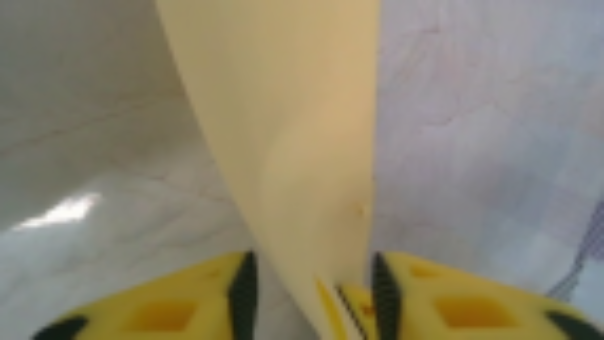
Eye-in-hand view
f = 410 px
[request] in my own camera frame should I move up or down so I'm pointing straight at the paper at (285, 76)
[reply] Looks like up.
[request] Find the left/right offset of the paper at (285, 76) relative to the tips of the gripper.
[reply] My estimate is 0.8 cm to the left.
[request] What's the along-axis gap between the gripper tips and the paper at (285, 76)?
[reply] The paper at (285, 76) is 5.2 cm ahead.
